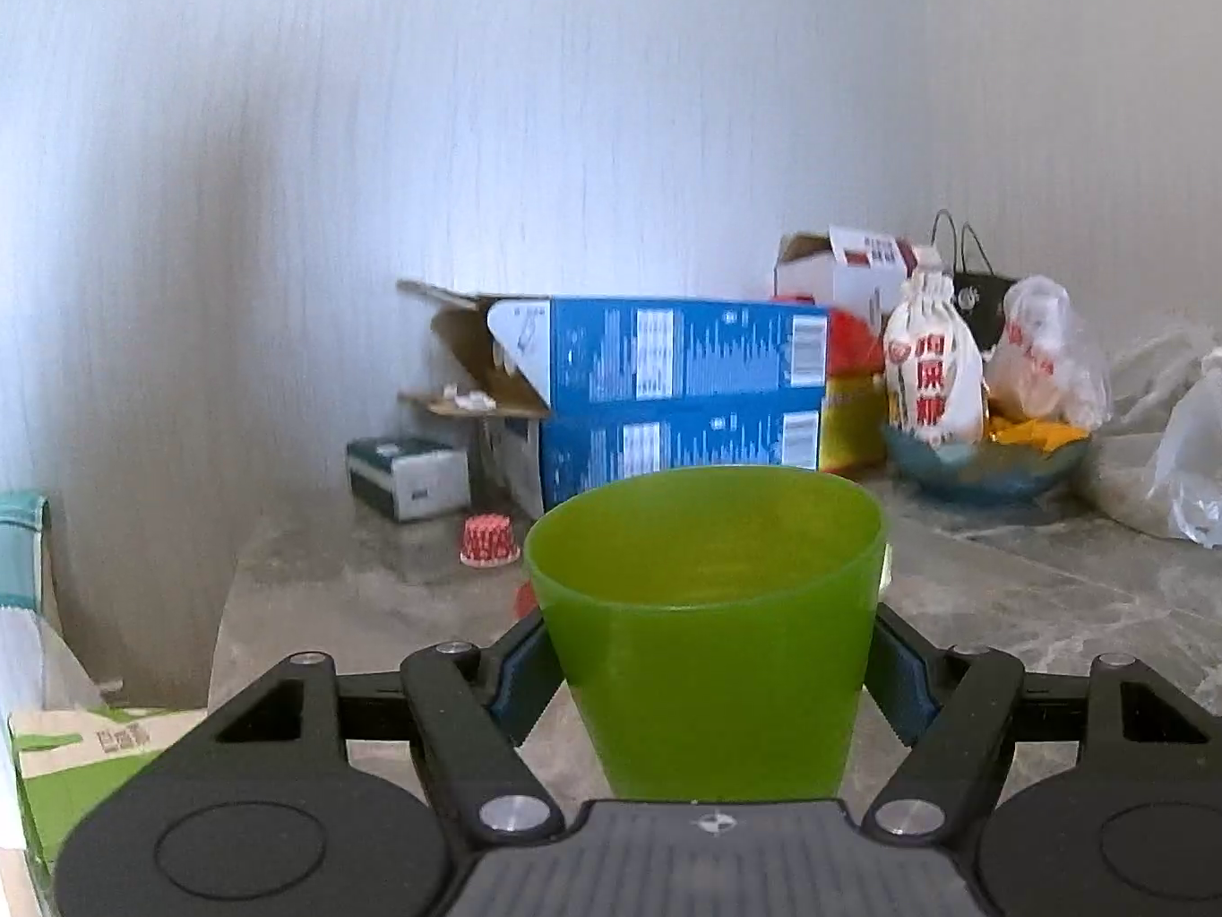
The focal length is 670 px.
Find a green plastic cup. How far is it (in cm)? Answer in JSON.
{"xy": [711, 626], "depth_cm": 10.0}
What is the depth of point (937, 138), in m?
1.101
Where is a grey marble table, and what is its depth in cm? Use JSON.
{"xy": [1025, 590], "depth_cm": 45.3}
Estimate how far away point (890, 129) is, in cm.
106.5
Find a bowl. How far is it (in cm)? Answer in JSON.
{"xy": [989, 455], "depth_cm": 60.9}
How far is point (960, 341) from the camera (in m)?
0.652
